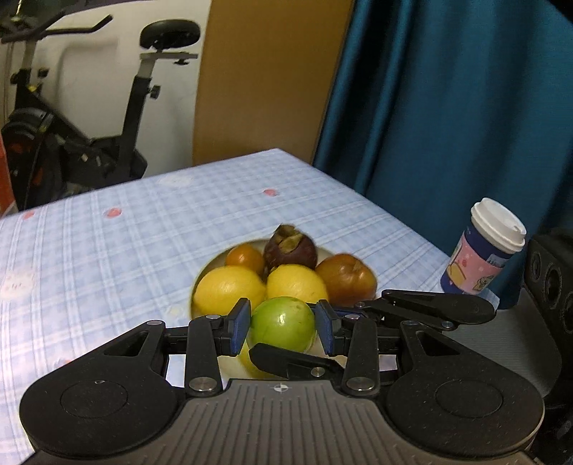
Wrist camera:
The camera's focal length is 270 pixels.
Q: quick check: the surface at 206,346 or the surface at 173,287 closer to cam?
A: surface at 206,346
Q: Which one is less deep in the scene, the surface at 420,207 or the surface at 133,210?
A: surface at 133,210
Q: What's the z-distance of the surface at 131,422 from the camera? In centimeters, please. Leave out the unit.
A: 4.0
Q: What distance is the surface at 230,103 from the camera at? In centimeters, please. Leave out the unit.
A: 54.1
